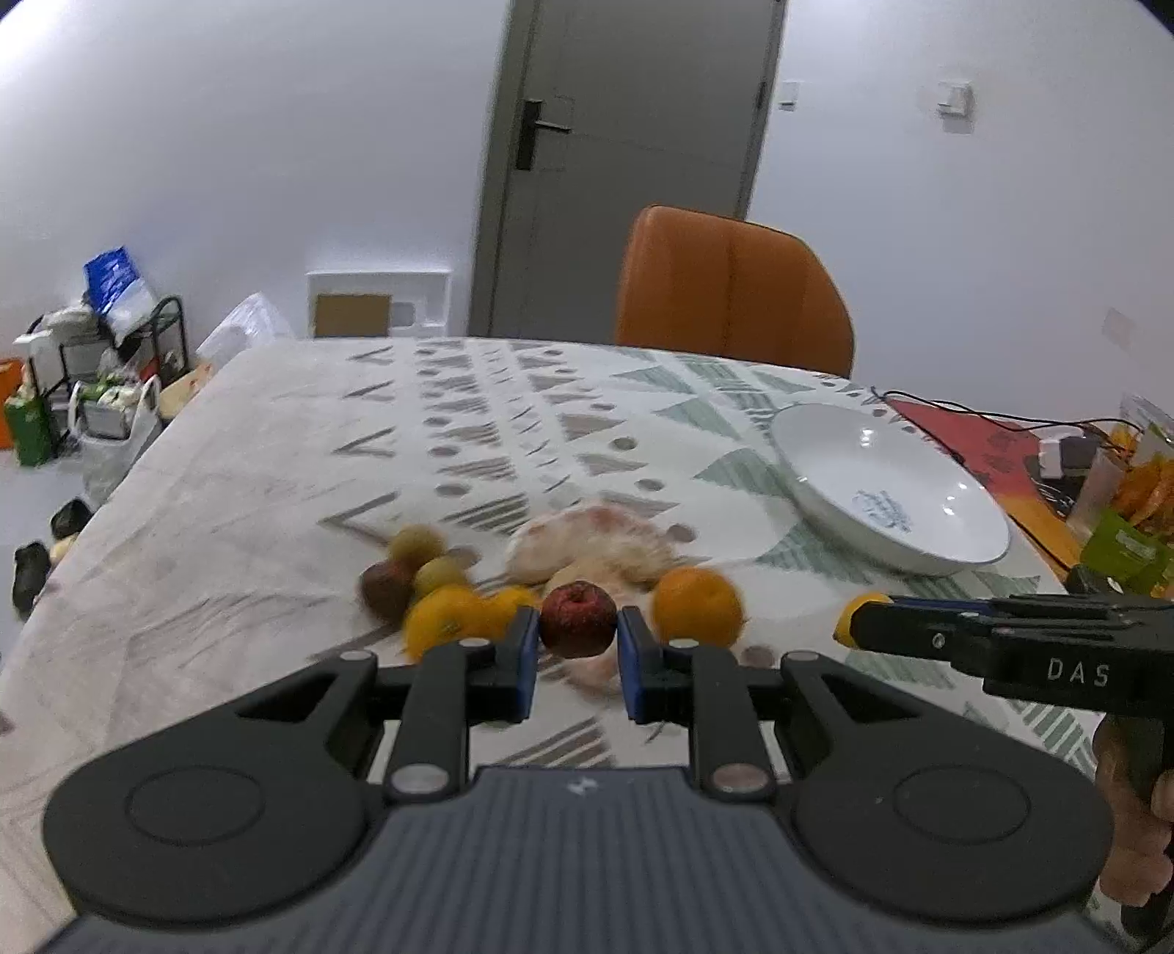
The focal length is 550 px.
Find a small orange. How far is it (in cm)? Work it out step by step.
Position in the image: (695, 601)
Edges: (651, 602), (743, 609)
Size in the image = sqrt((743 - 651)**2 + (609 - 602)**2) = 92 px
Real size ~ 4.0 cm
Depth = focal length * real size / size in the image = 550 * 4.0 / 92 = 23.9 cm
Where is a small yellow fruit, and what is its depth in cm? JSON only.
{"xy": [499, 601], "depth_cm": 22.3}
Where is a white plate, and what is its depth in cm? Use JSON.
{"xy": [870, 481], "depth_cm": 40.3}
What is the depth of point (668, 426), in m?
0.415
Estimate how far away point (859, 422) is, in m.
0.430
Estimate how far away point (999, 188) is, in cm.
72.6
